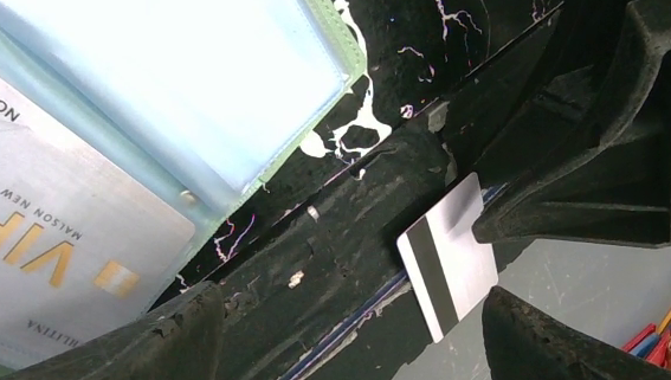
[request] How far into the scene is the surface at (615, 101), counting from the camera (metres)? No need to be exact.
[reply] 0.15
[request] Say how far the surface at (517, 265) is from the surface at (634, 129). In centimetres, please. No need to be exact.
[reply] 16
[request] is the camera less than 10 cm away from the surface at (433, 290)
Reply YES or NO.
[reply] NO
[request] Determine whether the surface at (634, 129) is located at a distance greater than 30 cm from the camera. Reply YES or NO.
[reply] NO
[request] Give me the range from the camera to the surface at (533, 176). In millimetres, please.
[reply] 193
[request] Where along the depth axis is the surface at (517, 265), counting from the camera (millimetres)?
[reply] 301
